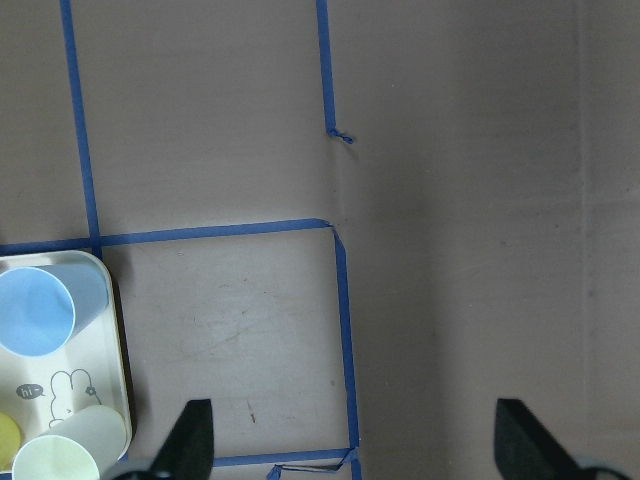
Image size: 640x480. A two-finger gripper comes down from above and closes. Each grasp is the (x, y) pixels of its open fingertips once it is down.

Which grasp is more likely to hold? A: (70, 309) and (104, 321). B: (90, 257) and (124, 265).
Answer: A

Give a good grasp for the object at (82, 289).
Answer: [[60, 250], [103, 326]]

